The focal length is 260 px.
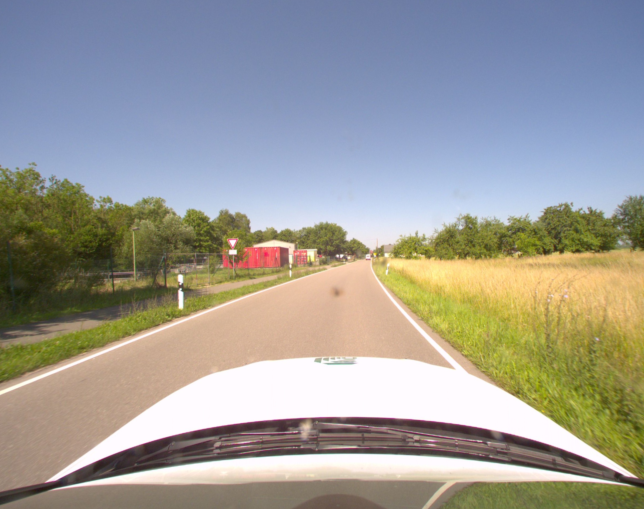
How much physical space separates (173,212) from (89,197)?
63.2 ft

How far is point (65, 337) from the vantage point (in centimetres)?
507

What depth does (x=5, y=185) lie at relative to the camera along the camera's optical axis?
120 feet

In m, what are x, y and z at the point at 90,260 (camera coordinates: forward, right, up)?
(10.56, -8.95, -0.26)

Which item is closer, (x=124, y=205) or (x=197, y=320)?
(x=197, y=320)

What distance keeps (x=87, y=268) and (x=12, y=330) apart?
5317 millimetres

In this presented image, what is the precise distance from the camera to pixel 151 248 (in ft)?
174

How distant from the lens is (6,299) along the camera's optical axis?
26.7ft

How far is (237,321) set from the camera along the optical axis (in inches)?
254

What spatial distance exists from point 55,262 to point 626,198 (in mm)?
63338

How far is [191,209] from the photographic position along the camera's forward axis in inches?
2835

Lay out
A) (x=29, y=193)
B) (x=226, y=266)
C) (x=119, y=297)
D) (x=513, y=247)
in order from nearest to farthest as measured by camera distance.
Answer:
(x=119, y=297), (x=226, y=266), (x=29, y=193), (x=513, y=247)

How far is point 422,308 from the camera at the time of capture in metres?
7.13

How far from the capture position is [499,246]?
4437 cm

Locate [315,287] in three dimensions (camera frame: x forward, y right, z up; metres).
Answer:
(13.37, -0.31, -1.69)

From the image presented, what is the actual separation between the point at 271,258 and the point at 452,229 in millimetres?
28120

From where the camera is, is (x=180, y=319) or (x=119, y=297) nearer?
(x=180, y=319)

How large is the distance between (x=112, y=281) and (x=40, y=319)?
346 centimetres

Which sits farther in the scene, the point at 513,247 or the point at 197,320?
the point at 513,247

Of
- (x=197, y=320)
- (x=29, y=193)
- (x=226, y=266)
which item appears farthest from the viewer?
(x=29, y=193)

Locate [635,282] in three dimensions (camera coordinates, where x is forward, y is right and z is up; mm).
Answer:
(7672, 9673, -859)

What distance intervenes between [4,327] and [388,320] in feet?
29.0

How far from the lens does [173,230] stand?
63.9 metres
